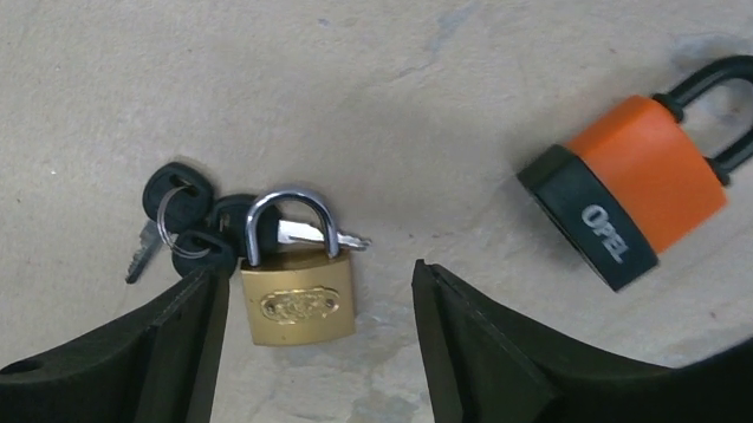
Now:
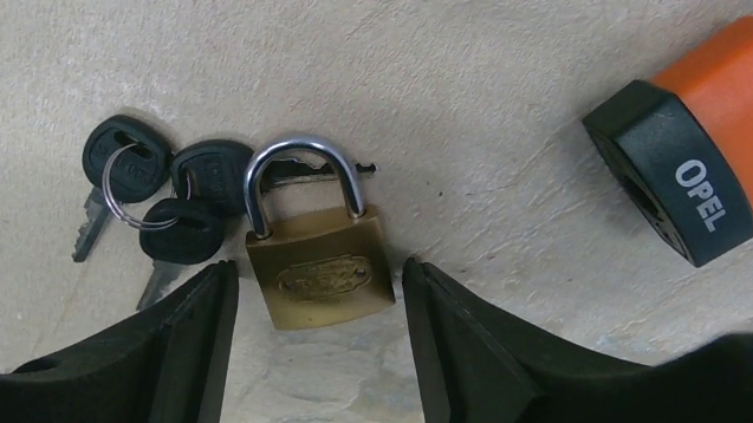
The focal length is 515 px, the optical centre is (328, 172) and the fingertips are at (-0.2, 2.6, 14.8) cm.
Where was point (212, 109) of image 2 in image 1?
[227, 170]
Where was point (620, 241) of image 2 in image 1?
[562, 275]
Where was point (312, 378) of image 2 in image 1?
[311, 398]
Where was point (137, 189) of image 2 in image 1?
[184, 222]
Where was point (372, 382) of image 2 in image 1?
[364, 401]
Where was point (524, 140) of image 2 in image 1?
[475, 191]
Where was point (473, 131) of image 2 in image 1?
[434, 185]
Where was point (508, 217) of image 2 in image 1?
[468, 255]
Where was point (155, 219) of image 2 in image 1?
[191, 249]
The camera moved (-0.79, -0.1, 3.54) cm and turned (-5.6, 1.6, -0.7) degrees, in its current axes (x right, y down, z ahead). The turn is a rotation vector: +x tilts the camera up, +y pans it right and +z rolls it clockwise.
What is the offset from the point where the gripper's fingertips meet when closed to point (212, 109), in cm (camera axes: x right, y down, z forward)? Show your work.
Same point in image 1: (227, 170)
Lens distortion: small
Without the rotation = (227, 170) rotated by (5.6, -1.6, 0.7) degrees = (212, 118)
Parallax in y = 118 - 109 = 9 px, too small to triangulate
Estimated depth: about 13.5 cm
Right of the camera = (x - centre x) * depth / focal length = (212 - 328) * 13.5 / 515 = -3.0 cm
Down from the camera = (y - centre y) * depth / focal length = (109 - 172) * 13.5 / 515 = -1.7 cm
Offset = (right, down, depth) - fingertips = (-3.0, -1.7, 13.5) - (-0.2, 2.6, 14.8) = (-2.8, -4.3, -1.3) cm
Between the fingers? no
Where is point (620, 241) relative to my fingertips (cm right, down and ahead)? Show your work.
Same point in image 1: (562, 275)
Lens distortion: small
Without the rotation = (562, 275) rotated by (5.6, -1.6, 0.7) degrees = (541, 225)
Parallax in x = 541 - 620 = -79 px
Pixels from centre = 541 - 328 = 213 px
Depth = (focal length * move right - pixels from centre * move ahead) / parallax = (515 * (-0.79) - 213 * 3.54) / (-79) = (-406.85 - 754.02) / (-79) = -1160.87 / (-79) = 14.7 cm
Right of the camera = (x - centre x) * depth / focal length = (620 - 328) * 14.7 / 515 = 8.3 cm
Down from the camera = (y - centre y) * depth / focal length = (241 - 172) * 14.7 / 515 = 2.0 cm
Offset = (right, down, depth) - fingertips = (8.3, 2.0, 14.7) - (-0.2, 2.6, 14.8) = (8.5, -0.6, -0.1) cm
Between the fingers? no
